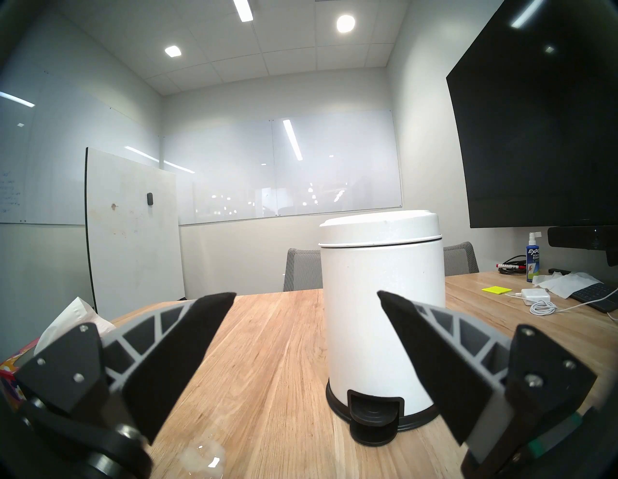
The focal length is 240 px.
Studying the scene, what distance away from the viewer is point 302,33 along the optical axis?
2.19m

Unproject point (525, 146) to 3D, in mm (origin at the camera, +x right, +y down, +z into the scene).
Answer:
(911, -360, 799)

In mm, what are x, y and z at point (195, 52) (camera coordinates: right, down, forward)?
(-1231, -2030, 2298)

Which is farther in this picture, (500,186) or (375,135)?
(375,135)

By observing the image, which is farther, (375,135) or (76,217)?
(375,135)

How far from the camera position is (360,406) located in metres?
0.26

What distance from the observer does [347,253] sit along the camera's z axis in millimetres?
274

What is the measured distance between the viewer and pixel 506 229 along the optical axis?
114.1 cm

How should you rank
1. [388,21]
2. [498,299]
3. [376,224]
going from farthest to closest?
[388,21], [498,299], [376,224]

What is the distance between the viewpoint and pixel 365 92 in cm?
281.9

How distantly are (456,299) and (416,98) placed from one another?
210.3 cm

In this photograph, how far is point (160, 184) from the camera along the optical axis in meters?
2.46

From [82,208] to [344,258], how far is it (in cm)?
251.9

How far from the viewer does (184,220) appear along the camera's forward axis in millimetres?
2951

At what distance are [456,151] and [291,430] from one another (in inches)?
74.32

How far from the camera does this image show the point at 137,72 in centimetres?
238.7

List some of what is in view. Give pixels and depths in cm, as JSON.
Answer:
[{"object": "bin", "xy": [380, 322], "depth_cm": 25.7}]

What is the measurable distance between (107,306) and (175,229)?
3.965ft
